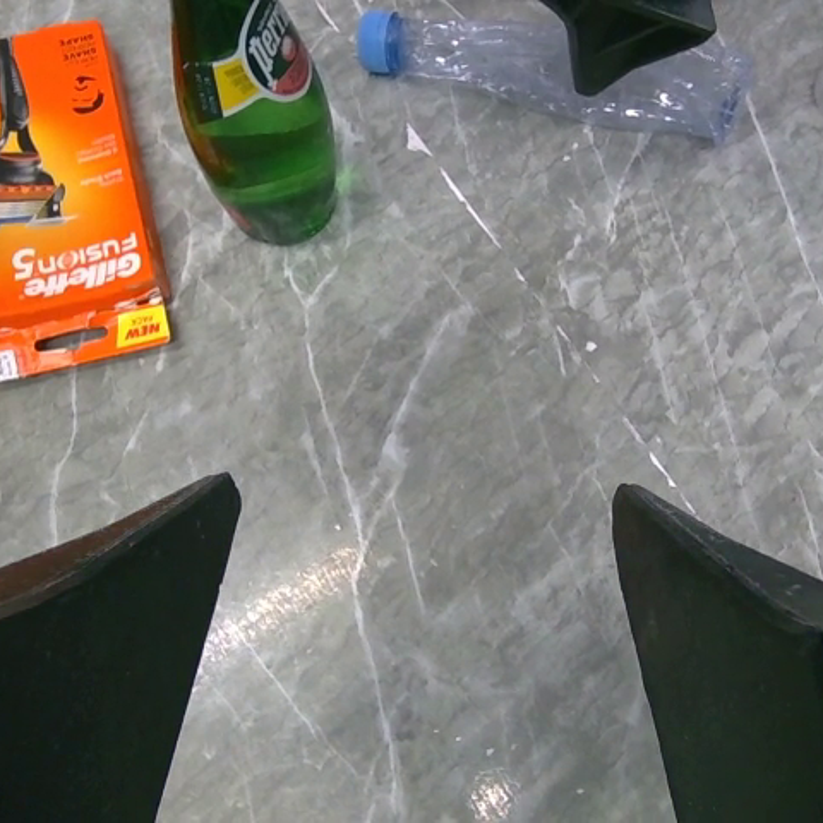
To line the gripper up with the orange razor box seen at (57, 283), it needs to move 19.6 centimeters left.
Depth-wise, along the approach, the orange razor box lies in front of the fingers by 18.3 centimeters.
